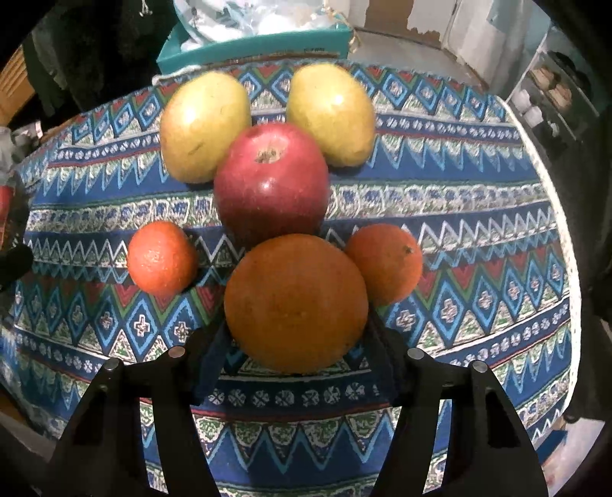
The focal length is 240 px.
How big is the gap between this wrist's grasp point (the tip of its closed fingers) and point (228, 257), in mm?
59

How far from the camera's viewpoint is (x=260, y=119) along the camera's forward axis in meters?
0.18

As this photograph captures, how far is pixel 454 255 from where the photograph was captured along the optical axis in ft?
0.48

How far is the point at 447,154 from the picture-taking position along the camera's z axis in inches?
6.76

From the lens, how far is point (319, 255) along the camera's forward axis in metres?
0.09

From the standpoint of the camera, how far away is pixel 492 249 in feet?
0.47

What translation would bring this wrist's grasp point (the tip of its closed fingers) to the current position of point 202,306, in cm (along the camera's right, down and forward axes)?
(-6.1, 0.1, 1.1)

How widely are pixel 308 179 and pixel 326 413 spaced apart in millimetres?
130

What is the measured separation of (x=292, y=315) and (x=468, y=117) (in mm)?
267

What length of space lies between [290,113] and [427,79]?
0.18 m

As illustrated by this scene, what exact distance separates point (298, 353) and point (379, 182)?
0.448 ft

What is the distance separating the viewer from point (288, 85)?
7.13 inches

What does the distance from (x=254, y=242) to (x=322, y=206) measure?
0.132 ft

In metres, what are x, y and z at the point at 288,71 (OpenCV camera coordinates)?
(-0.007, -0.168, 0.181)

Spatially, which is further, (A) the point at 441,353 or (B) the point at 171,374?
(A) the point at 441,353

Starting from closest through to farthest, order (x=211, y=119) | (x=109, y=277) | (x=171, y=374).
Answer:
(x=171, y=374), (x=211, y=119), (x=109, y=277)

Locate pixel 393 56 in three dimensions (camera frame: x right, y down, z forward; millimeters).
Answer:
(222, -434, 370)

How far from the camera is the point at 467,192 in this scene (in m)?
0.16

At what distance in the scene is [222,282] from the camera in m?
0.15

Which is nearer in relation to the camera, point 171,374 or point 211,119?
point 171,374

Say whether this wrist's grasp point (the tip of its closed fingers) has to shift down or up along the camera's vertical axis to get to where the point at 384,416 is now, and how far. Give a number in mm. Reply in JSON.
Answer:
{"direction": "down", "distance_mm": 66}

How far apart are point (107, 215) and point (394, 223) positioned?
0.23 m

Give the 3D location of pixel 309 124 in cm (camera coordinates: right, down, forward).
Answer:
(0.8, -7.5, 13.1)

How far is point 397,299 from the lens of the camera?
0.376 feet

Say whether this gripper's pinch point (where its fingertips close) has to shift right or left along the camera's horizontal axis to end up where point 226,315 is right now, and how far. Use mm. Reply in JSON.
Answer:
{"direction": "left", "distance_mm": 31}

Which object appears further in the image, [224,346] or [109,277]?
[109,277]

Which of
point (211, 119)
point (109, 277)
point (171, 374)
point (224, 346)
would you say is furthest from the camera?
point (109, 277)
